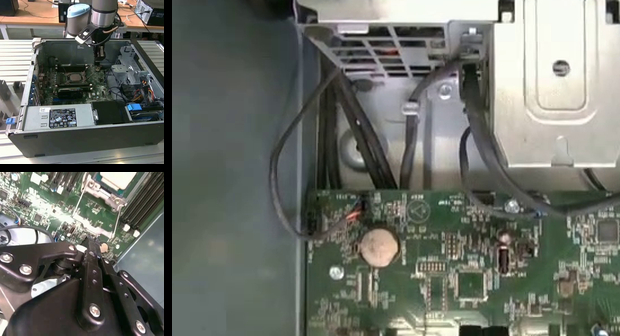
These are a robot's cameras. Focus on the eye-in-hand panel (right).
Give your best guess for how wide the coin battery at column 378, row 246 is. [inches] approximately 0.8 inches
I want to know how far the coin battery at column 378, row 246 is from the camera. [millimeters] approximately 235 millimeters
